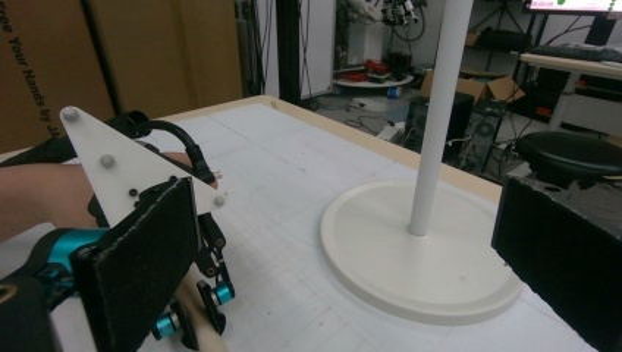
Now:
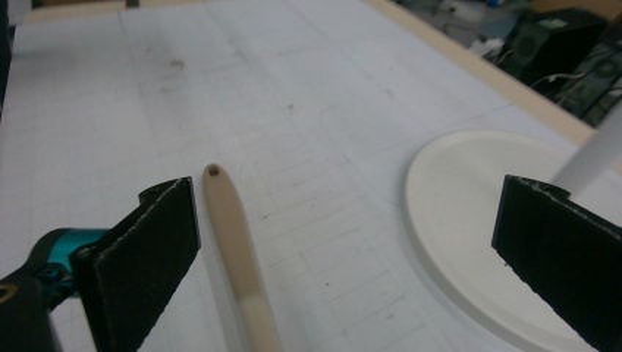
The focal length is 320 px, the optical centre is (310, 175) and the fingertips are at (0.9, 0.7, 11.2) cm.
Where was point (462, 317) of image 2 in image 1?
[376, 312]
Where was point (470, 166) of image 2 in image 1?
[368, 208]
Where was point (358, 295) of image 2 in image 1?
[294, 315]
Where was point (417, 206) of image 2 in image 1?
[331, 242]
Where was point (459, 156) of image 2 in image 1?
[359, 202]
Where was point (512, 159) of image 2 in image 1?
[399, 197]
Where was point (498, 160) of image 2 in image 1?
[388, 200]
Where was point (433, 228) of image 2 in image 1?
[345, 254]
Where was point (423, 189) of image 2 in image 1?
[333, 230]
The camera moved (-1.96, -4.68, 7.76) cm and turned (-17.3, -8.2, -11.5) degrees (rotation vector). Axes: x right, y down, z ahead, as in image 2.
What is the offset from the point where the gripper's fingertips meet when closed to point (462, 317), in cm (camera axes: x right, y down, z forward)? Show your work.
In image 1: (376, 312)
Lens distortion: small
With the camera's turn undone = (376, 312) rotated by (17.3, 8.2, 11.5) degrees = (399, 225)
Disparity in y = 225 - 317 = -92 px
Pixels from centre = 225 - 175 = 50 px
Depth = (focal length * move down - pixels from centre * move ahead) / disparity = (320 * (-4.68) - 50 * 7.76) / (-92) = (-1497.6 - 388) / (-92) = -1885.6 / (-92) = 20.5 cm
Right of the camera = (x - centre x) * depth / focal length = (462 - 310) * 20.5 / 320 = 9.7 cm
Down from the camera = (y - centre y) * depth / focal length = (317 - 175) * 20.5 / 320 = 9.1 cm
Offset = (right, down, depth) - fingertips = (9.7, 9.1, 20.5) - (0.9, 0.7, 11.2) = (8.8, 8.4, 9.3) cm
Between the fingers? no
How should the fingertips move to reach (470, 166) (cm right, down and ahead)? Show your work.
In image 1: (368, 208)
Lens distortion: small
With the camera's turn undone = (368, 208) rotated by (17.3, 8.2, 11.5) degrees = (419, 127)
Disparity in x = 419 - 470 = -51 px
Pixels from centre = 419 - 310 = 109 px
Depth = (focal length * move right - pixels from centre * move ahead) / disparity = (320 * (-1.96) - 109 * 7.76) / (-51) = (-627.2 - 845.84) / (-51) = -1473.04 / (-51) = 28.9 cm
Right of the camera = (x - centre x) * depth / focal length = (470 - 310) * 28.9 / 320 = 14.4 cm
Down from the camera = (y - centre y) * depth / focal length = (166 - 175) * 28.9 / 320 = -0.8 cm
Offset = (right, down, depth) - fingertips = (14.4, -0.8, 28.9) - (0.9, 0.7, 11.2) = (13.5, -1.5, 17.7) cm
Between the fingers? no
